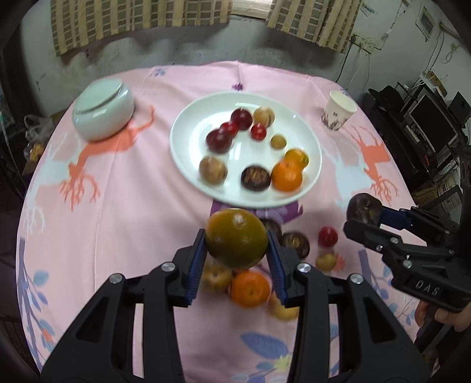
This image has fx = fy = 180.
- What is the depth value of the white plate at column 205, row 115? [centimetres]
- about 31.8 cm
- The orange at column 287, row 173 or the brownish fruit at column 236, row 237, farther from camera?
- the orange
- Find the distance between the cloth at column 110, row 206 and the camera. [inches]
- about 8.6 in
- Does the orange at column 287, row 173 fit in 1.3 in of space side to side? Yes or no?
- no
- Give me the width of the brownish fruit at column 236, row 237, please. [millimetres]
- about 38 mm
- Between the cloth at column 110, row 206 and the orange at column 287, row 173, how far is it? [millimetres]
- about 260 mm
